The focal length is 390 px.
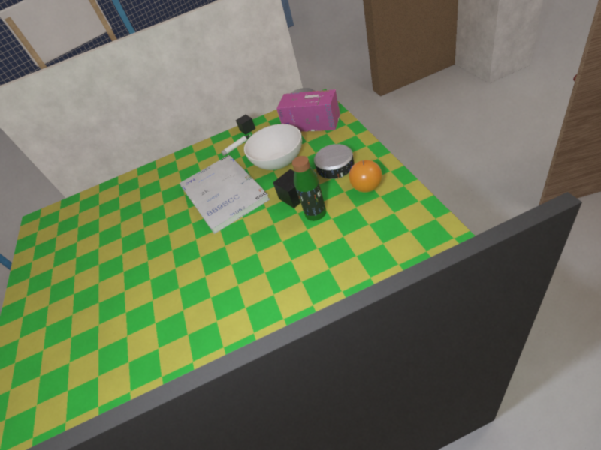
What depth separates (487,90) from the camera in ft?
6.40

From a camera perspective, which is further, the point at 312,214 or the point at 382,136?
the point at 382,136

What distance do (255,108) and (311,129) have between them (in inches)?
19.13

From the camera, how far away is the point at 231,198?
0.87m

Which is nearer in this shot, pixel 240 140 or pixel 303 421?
pixel 303 421

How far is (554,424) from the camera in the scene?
0.98 metres

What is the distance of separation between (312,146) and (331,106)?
103 millimetres

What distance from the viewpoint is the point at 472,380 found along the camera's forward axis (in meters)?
0.72

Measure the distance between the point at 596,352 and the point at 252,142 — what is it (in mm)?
1069

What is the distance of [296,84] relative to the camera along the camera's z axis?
1399 millimetres

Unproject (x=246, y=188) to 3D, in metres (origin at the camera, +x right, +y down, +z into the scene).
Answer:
(-0.121, -0.081, 0.878)

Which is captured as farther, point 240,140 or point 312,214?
point 240,140

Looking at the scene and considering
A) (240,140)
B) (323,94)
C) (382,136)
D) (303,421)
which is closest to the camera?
(303,421)

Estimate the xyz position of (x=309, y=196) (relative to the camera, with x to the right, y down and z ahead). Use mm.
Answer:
(18, -53, 735)

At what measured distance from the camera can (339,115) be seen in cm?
101.0

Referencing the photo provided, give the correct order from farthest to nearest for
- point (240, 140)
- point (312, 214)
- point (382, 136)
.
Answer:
point (382, 136) > point (240, 140) > point (312, 214)

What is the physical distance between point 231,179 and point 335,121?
29.3cm

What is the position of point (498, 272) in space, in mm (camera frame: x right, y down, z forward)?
(239, 58, 476)

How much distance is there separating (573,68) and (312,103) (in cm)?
168.2

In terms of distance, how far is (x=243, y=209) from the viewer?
83.4 centimetres

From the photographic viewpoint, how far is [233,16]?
1.19m

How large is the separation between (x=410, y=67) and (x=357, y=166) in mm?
1568

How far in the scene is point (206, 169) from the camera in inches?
37.91
